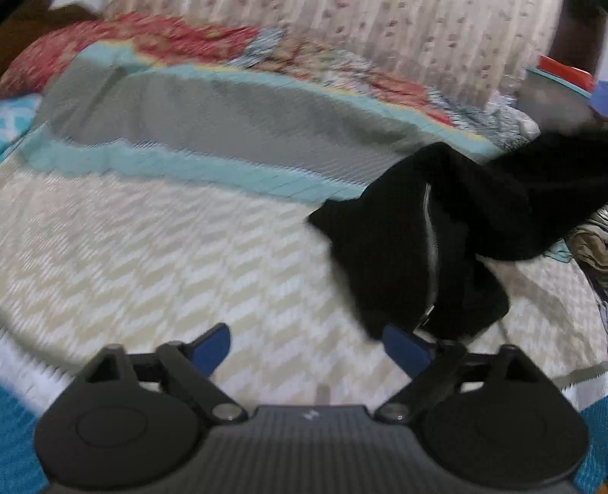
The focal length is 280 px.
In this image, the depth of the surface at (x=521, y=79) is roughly 90.2 cm.
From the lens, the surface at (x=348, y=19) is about 82.8 cm away.
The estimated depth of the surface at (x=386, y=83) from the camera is 79.0 cm.
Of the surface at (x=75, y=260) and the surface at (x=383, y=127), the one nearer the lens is the surface at (x=75, y=260).
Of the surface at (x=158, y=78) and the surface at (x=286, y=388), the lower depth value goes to the surface at (x=286, y=388).
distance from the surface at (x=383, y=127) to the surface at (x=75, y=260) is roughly 53.6 cm
